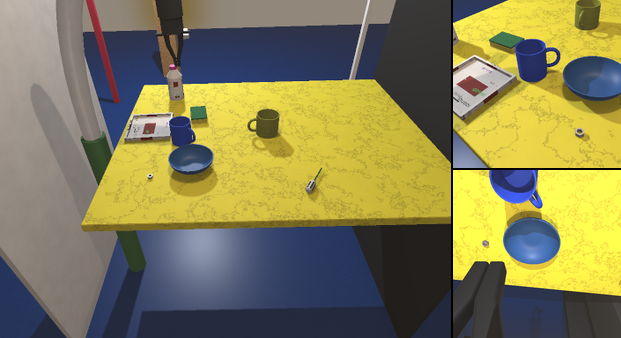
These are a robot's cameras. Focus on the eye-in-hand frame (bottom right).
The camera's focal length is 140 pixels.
Query: From the wrist camera, does the nut show up left or right of the gripper?
Result: Left, as far as I can tell.
Query: Distance from the jaw tips to the nut along the approach axis? Measure in inches.
Result: 11.0 inches in the pointing direction.
